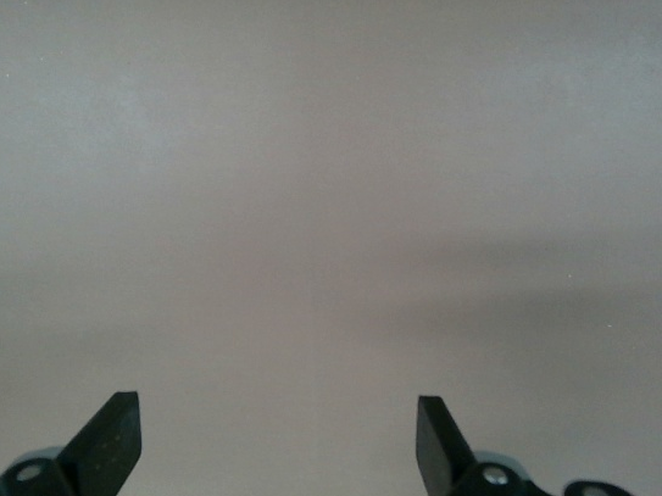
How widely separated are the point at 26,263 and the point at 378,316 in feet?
1.373

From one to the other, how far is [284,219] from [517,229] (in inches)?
10.43

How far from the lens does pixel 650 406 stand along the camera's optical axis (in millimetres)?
581

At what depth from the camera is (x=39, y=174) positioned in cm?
52.2

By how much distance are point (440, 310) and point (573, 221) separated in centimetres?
18.1

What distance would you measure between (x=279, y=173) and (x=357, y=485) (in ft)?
1.297

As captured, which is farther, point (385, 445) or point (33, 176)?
point (385, 445)

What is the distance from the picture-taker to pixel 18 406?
1.867ft

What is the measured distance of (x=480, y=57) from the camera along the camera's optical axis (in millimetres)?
509

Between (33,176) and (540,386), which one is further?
(540,386)

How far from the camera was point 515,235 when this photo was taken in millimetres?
543

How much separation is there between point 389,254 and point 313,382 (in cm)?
17.9

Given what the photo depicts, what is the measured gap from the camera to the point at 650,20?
50.7cm

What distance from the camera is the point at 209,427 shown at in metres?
0.577

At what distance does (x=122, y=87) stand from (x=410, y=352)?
44.7 cm

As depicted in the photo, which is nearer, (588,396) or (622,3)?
(622,3)

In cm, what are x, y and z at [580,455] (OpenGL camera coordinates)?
(30.5, -25.3, -59.0)

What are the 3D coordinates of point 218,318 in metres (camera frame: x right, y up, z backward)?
(-0.132, -0.083, -0.554)

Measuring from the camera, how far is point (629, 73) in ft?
1.691

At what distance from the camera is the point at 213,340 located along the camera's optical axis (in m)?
0.558

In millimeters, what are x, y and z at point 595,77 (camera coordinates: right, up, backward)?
(289, 186, -515)
